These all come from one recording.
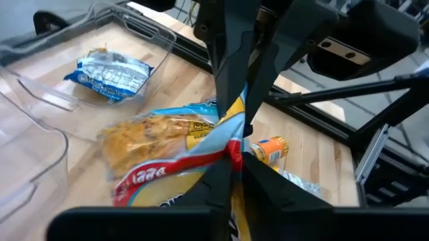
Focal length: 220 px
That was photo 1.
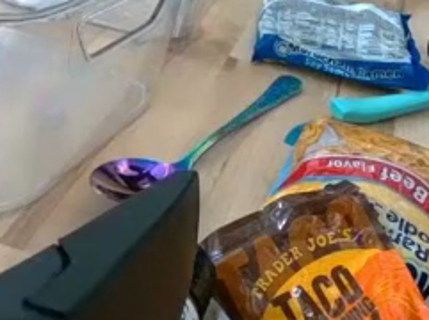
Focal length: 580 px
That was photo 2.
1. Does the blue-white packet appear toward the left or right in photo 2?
right
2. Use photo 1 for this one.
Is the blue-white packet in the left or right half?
left
